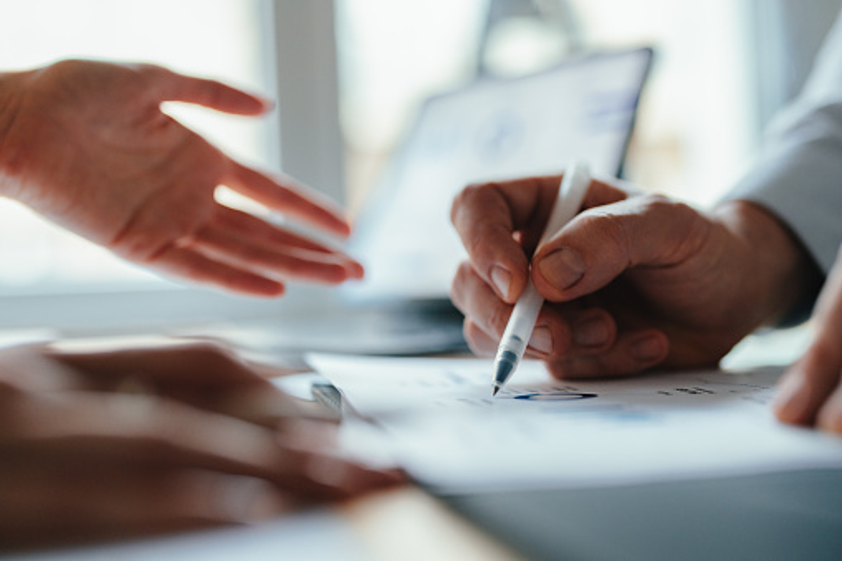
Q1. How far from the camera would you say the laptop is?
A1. 90.7 centimetres

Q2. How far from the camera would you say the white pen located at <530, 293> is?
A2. 49.5 centimetres

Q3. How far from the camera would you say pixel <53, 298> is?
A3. 110.2 centimetres

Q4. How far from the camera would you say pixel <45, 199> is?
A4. 68.0 centimetres

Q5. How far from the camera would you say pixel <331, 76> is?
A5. 122.6 centimetres

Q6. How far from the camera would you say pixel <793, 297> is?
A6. 60.6 centimetres

